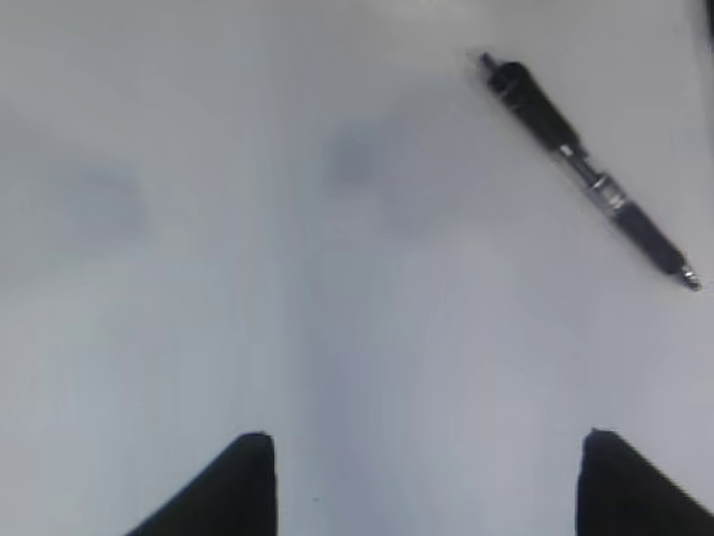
Q1. Need to align with the black pen at (509, 79): what's my horizontal and vertical correction, in centimeters?
A1. right by 3.6; up by 5.1

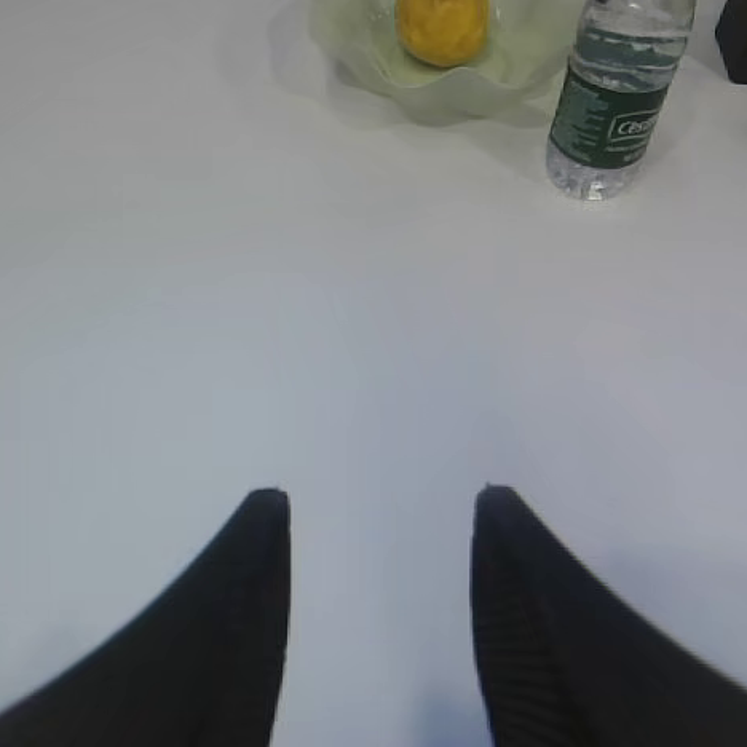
Q2. Need to align with the bottle at (637, 21): what's my horizontal and vertical correction, in centimeters?
A2. right by 13.6; up by 7.9

